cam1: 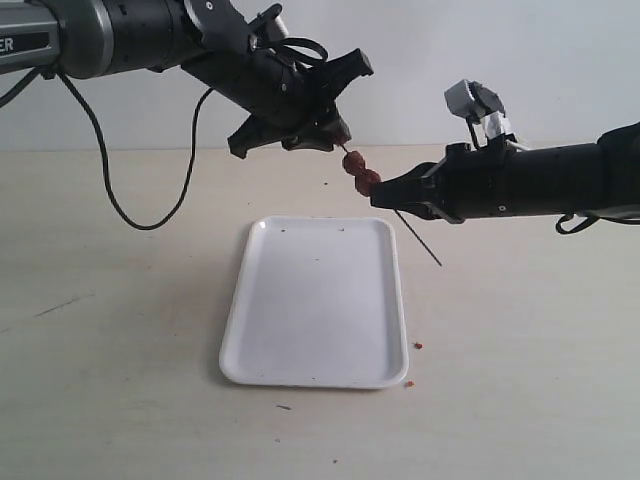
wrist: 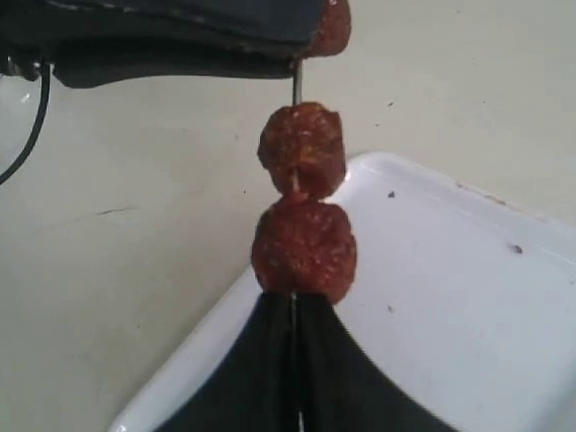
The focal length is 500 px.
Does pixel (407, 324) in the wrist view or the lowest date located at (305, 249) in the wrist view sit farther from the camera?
pixel (407, 324) in the wrist view
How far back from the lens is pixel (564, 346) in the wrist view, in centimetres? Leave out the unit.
21.0
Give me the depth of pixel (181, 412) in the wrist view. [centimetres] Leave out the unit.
7.3
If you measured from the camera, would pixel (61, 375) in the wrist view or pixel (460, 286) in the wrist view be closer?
pixel (460, 286) in the wrist view
